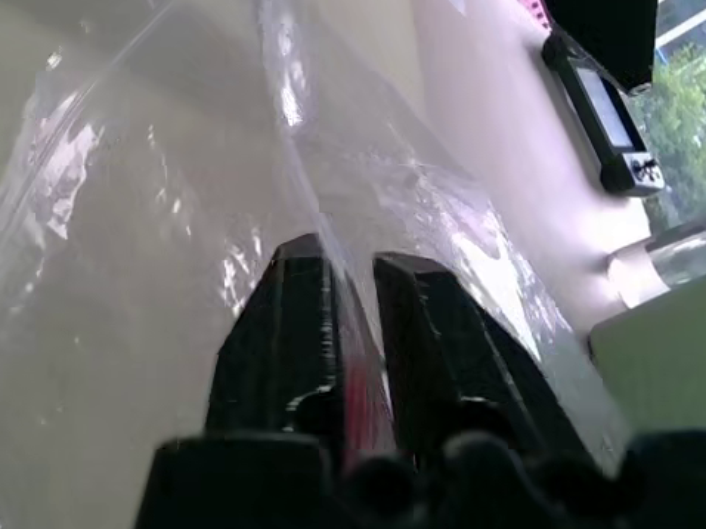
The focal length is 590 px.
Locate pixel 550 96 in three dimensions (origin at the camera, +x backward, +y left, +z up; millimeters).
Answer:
(-582, -194, 166)

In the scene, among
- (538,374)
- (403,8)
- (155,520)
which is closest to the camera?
(155,520)

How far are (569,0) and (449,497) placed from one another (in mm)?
124

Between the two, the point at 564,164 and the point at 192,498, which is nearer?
the point at 192,498

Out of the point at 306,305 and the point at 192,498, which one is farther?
the point at 306,305

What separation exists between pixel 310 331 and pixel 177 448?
0.068 ft

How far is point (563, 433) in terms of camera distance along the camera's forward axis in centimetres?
7.3

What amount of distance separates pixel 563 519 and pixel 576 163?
536 millimetres

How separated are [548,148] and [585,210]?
6.2 centimetres

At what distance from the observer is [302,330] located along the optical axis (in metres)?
0.075

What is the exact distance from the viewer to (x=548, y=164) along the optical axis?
1.633 feet

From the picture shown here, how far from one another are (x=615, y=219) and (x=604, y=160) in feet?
0.181

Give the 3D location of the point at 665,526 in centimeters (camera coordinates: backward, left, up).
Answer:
(-5.4, -2.7, -2.3)

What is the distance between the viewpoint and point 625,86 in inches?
5.29

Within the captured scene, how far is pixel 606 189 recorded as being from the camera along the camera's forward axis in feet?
1.849

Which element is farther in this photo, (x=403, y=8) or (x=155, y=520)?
(x=403, y=8)

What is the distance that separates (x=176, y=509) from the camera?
0.056 meters

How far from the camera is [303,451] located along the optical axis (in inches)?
2.43

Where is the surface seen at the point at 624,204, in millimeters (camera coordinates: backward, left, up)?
(-573, -258, 58)

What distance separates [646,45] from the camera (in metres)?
0.131

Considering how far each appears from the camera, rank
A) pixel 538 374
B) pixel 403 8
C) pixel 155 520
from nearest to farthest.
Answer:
pixel 155 520, pixel 538 374, pixel 403 8

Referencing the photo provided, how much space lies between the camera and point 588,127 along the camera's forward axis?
1.841 feet

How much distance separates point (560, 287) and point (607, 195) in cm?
21.6
